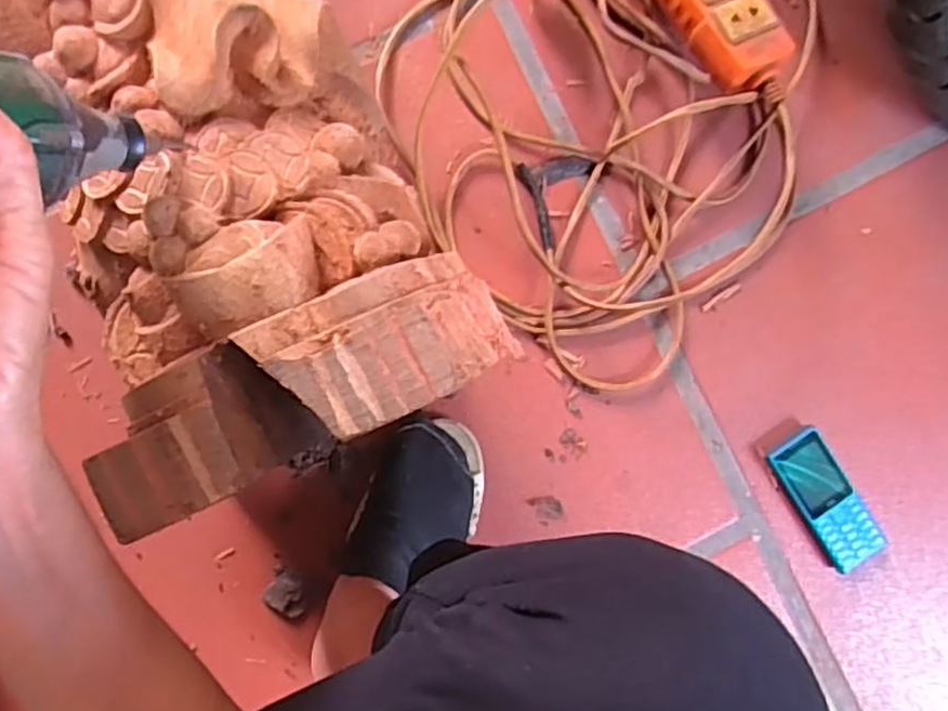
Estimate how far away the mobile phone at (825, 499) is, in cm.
64.8
